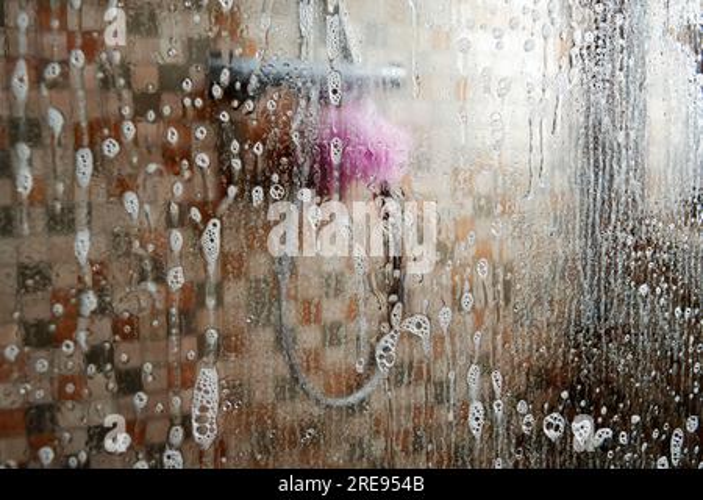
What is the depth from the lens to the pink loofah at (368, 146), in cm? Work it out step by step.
Edges: (316, 146), (410, 146)
Physical size across the view: about 12.7 cm
Size in pixels = 410 - 316 = 94 px
Focal length: about 660 px
Depth = focal length * physical size / size in pixels = 660 * 12.7 / 94 = 89.2 cm
